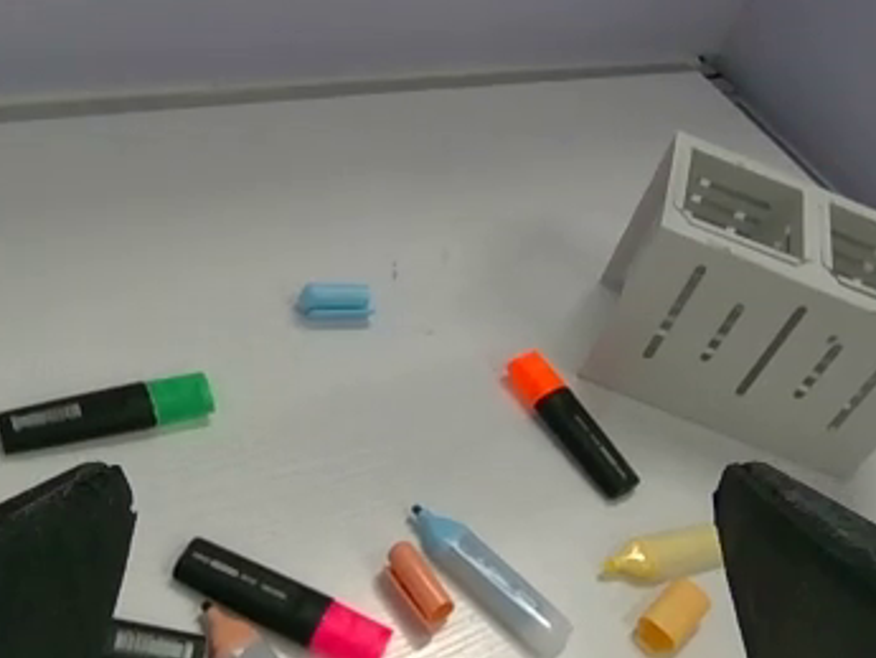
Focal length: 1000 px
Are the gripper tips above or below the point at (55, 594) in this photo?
Above

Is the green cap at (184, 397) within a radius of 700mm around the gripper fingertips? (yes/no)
Yes

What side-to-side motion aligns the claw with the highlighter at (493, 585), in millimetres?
Right 24mm

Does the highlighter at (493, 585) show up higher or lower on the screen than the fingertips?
Lower

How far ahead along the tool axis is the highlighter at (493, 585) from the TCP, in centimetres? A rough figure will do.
15cm

